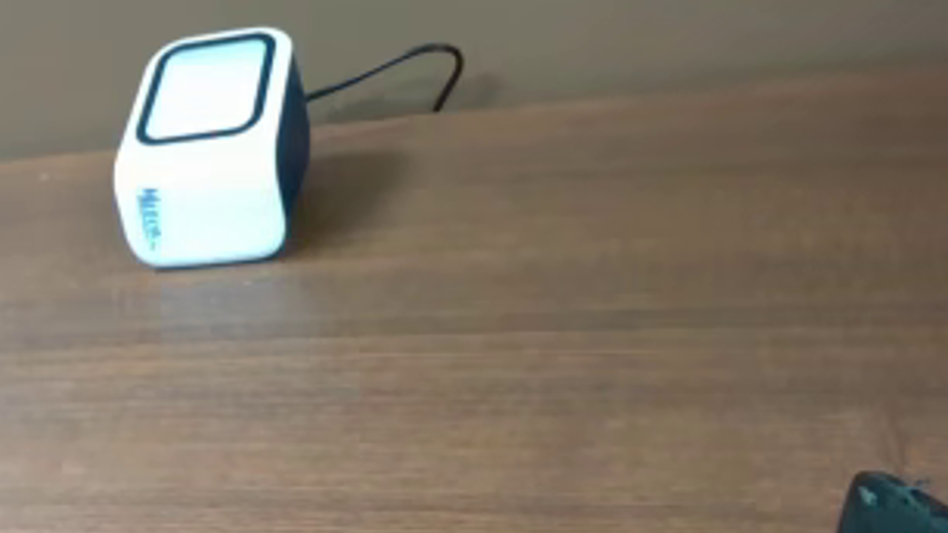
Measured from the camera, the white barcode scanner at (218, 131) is 0.524m away.
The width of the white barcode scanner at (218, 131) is 0.099m.
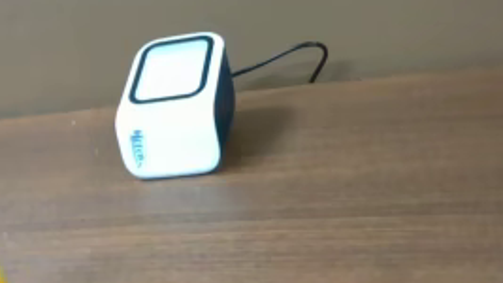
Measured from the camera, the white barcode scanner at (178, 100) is 0.520m away.
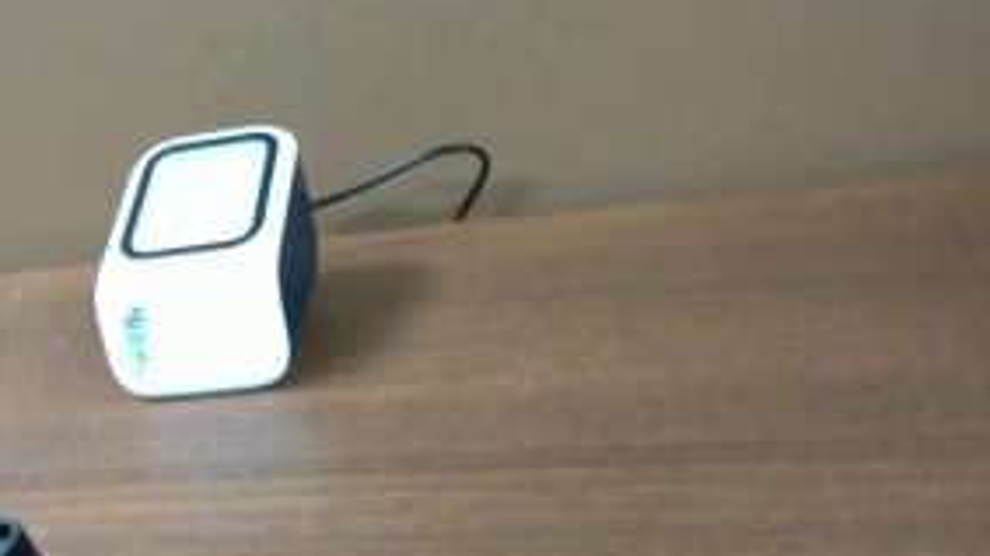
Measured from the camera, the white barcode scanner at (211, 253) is 0.520m away.
